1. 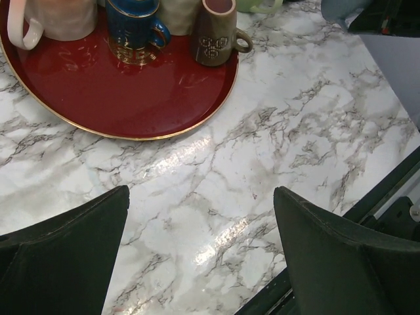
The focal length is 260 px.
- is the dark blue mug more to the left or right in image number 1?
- Left
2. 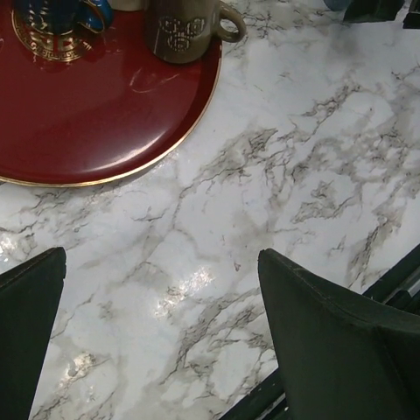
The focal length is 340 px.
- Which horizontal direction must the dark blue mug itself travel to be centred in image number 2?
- Right
